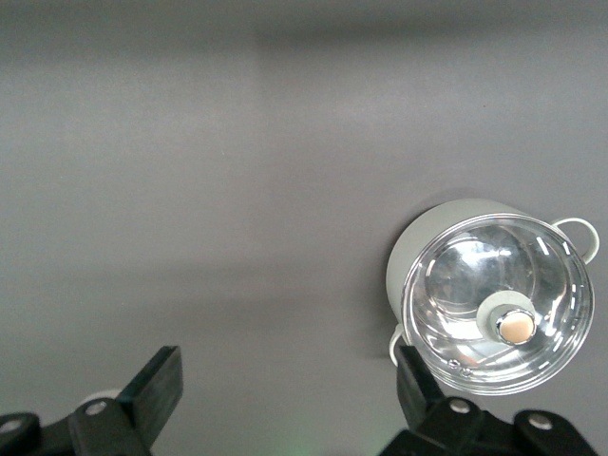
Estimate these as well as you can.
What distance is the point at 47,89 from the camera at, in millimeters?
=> 573 mm
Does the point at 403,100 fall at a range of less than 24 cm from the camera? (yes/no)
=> no
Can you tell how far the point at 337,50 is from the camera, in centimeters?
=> 54.1 cm
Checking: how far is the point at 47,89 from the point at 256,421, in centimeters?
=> 66.5 cm
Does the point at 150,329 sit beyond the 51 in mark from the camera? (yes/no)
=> no
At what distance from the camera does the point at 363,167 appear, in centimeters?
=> 57.5 cm
